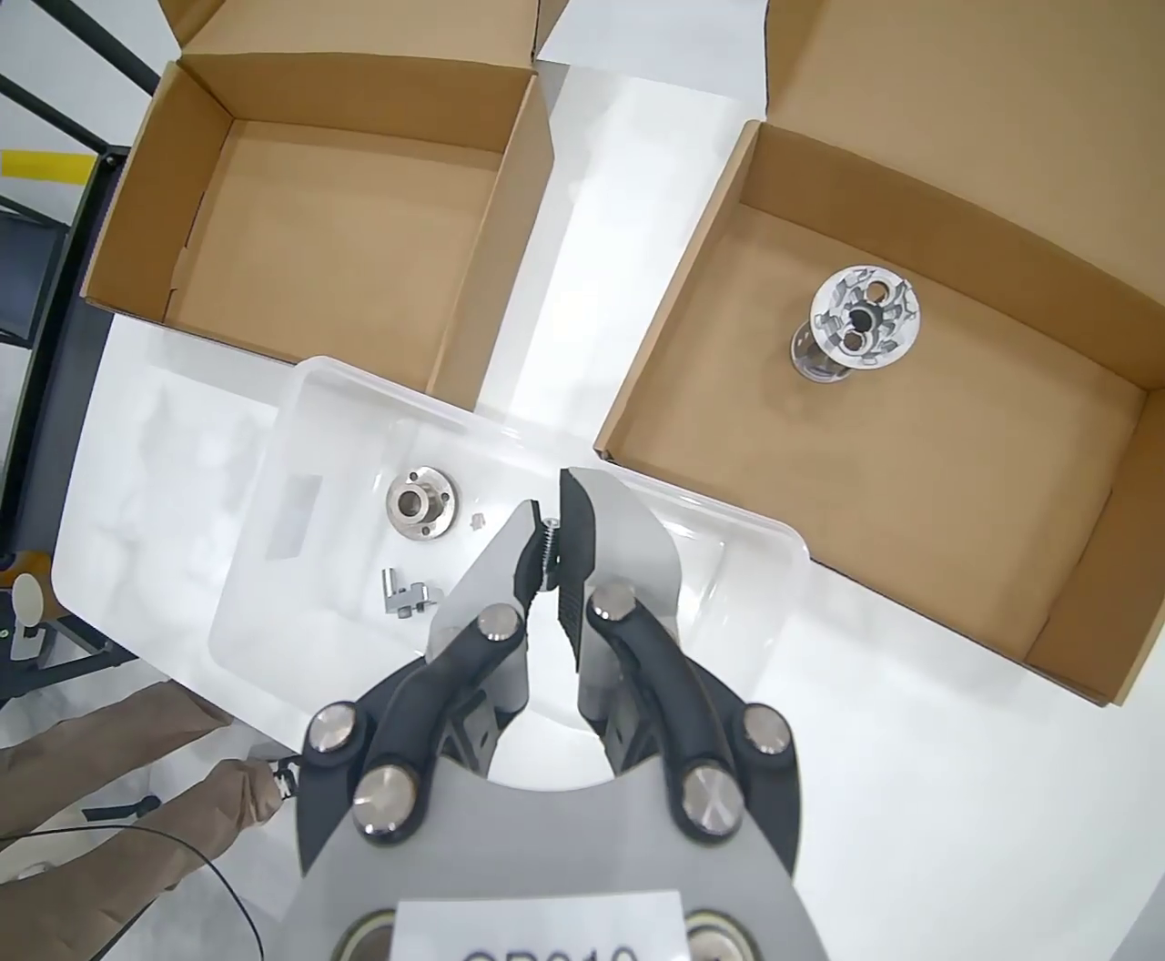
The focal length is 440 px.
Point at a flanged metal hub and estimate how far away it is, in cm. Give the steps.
Position in the image: (419, 503)
Opposite edges: (421, 467), (421, 541)
Span in the image = 541 - 467 = 74 px
True span ~ 5.6 cm
Depth = focal length * true span / span in the image = 440 * 5.6 / 74 = 33.3 cm
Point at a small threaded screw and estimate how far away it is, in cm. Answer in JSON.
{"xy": [548, 545], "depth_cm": 12.1}
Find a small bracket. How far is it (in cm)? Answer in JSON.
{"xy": [402, 599], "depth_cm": 32.5}
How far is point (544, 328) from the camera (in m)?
0.325
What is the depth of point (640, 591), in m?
0.093
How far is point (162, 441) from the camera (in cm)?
37.4
